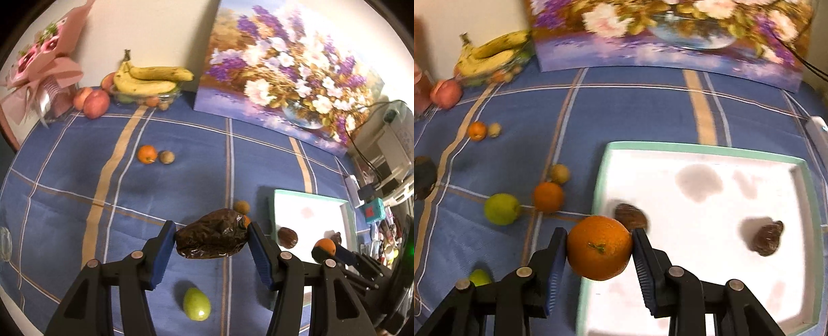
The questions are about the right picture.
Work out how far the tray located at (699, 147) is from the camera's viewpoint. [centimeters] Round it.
23 cm
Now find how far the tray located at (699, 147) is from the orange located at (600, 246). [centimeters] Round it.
18 cm
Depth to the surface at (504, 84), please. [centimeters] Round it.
39 cm
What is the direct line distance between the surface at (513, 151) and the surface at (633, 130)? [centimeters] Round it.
18 cm
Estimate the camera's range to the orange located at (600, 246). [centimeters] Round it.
10 cm
